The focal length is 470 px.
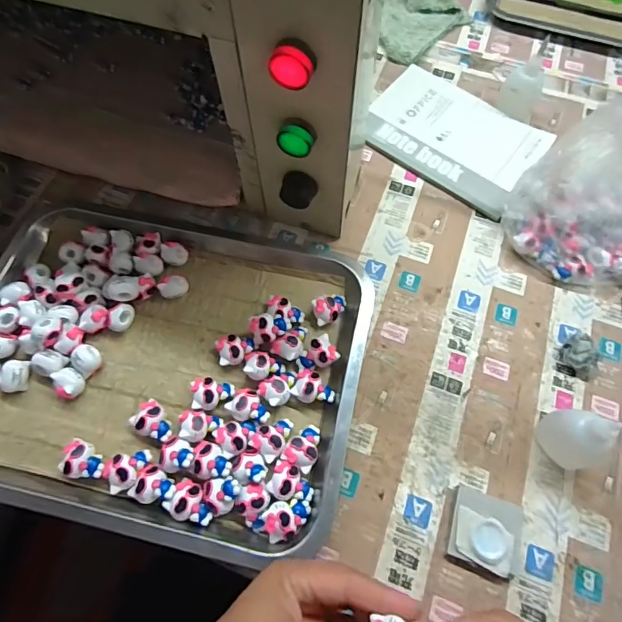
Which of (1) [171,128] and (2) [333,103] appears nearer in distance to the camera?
(2) [333,103]

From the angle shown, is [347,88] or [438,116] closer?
[347,88]

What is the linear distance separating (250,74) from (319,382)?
0.244m

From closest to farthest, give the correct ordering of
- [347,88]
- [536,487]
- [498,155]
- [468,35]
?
[347,88] < [536,487] < [498,155] < [468,35]

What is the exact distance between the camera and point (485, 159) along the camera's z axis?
1.645ft

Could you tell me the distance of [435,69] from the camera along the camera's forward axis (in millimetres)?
556

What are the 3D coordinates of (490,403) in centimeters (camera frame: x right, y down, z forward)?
(15.7, 7.9, 41.5)

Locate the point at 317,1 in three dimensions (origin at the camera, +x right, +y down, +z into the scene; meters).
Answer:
(0.004, -0.174, 0.244)

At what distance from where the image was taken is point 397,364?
0.425 meters

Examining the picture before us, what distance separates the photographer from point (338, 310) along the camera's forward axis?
424mm

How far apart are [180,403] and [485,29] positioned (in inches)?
23.56

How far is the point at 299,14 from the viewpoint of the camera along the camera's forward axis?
25.6 cm

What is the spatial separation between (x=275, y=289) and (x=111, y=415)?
176mm

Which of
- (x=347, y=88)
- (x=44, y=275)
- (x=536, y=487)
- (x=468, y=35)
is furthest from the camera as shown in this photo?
(x=468, y=35)

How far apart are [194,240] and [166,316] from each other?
8.0 cm

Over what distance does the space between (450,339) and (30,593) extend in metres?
0.574

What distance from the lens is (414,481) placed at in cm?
39.1

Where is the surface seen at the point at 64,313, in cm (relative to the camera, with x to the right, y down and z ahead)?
(-22.0, 0.1, 42.4)

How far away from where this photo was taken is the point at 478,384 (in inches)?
16.57

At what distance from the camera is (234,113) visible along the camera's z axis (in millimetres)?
351

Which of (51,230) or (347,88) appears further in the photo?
(51,230)

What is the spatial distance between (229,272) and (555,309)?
1.035ft

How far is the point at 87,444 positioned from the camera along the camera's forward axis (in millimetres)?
381
